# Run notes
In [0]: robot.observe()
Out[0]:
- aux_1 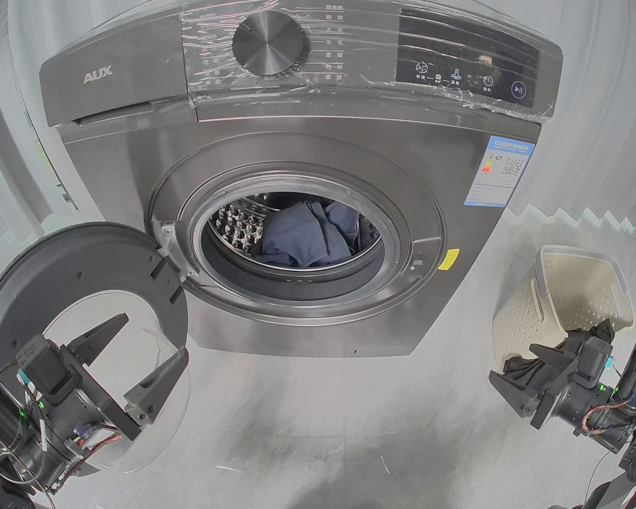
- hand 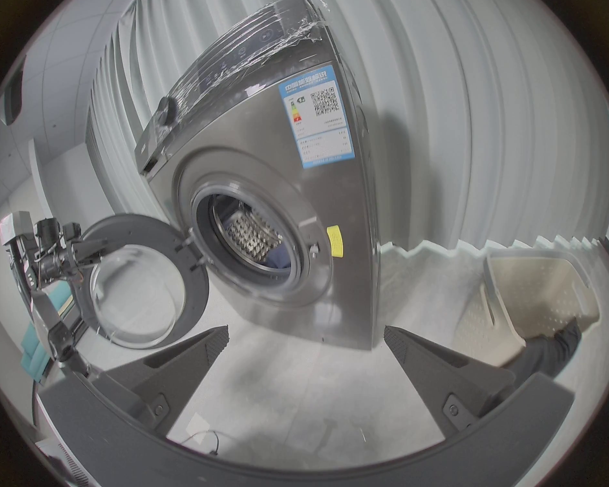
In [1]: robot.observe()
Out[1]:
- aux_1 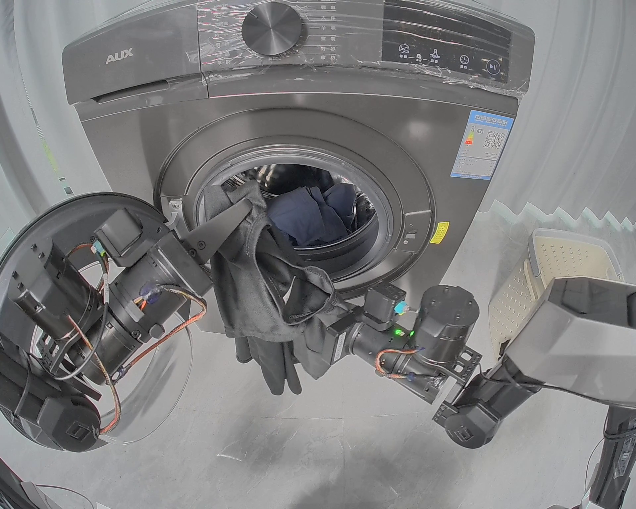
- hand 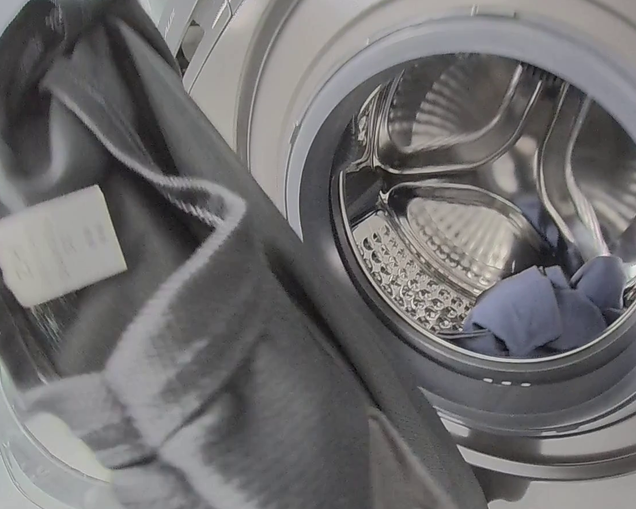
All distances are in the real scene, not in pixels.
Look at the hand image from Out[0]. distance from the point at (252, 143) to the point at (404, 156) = 62.8 centimetres
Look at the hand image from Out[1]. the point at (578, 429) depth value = 15.9 centimetres
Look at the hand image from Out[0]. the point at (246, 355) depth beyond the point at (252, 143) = 39.2 centimetres
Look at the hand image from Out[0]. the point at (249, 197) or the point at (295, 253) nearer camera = the point at (249, 197)
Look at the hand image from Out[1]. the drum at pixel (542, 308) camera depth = 26.9 centimetres
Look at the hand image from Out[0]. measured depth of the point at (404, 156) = 56.6 centimetres
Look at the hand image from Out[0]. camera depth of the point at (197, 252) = 46.4 centimetres
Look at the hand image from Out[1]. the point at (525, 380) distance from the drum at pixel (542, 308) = 8.3 centimetres
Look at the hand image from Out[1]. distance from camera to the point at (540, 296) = 27.9 centimetres
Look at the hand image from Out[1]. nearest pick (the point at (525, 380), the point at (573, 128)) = the point at (525, 380)
